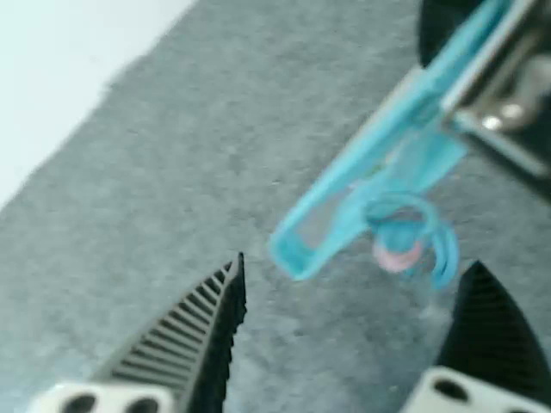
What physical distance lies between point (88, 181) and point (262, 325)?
0.812ft

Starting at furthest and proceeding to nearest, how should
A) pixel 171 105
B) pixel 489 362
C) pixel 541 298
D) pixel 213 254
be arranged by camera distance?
pixel 171 105 → pixel 213 254 → pixel 541 298 → pixel 489 362

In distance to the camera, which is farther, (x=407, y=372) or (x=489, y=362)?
(x=407, y=372)

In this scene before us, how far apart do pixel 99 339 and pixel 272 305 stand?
0.164 m

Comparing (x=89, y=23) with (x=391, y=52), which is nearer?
(x=391, y=52)

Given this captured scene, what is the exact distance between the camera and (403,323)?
27.3 centimetres

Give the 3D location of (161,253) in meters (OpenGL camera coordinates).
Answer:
(-0.103, -0.040, -0.353)

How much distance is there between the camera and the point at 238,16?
0.419 meters

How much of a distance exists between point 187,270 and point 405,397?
195mm

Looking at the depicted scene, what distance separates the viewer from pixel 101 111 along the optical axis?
17.26 inches

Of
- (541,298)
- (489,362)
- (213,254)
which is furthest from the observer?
(213,254)

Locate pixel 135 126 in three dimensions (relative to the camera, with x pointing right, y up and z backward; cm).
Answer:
(-14.9, 8.7, -41.5)

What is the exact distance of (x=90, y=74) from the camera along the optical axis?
46.3 centimetres

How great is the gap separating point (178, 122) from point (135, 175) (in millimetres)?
70

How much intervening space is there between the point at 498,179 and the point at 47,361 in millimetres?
412

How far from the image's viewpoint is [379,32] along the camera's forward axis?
35.3cm

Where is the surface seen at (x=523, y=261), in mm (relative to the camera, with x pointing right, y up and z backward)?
(167, -35, -262)

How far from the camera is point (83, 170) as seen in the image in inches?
16.48

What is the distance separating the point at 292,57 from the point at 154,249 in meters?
0.225

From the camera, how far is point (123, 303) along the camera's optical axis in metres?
0.349

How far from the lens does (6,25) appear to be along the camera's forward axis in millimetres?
385

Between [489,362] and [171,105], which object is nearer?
[489,362]

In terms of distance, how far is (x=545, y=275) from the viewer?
0.256 metres
